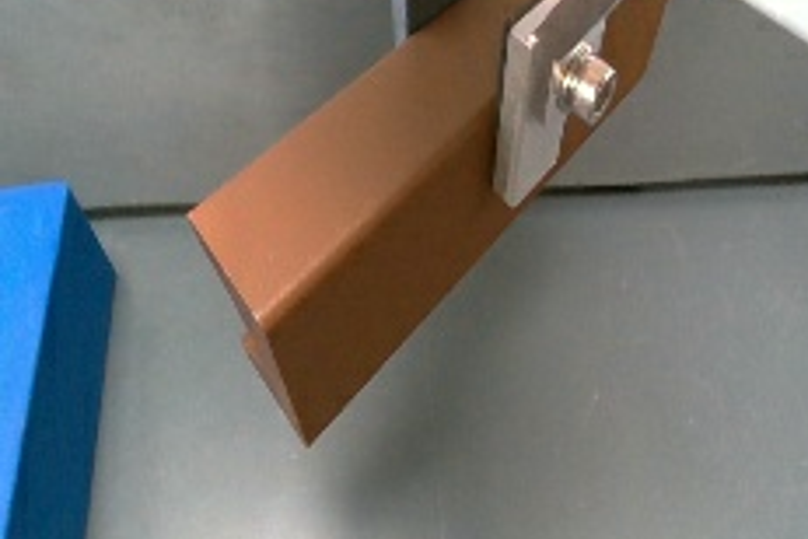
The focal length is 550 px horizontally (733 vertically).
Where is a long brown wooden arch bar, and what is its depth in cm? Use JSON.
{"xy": [334, 243], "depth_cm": 11.8}
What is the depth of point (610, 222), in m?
0.298
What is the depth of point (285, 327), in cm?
11.3
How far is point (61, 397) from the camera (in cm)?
20.2
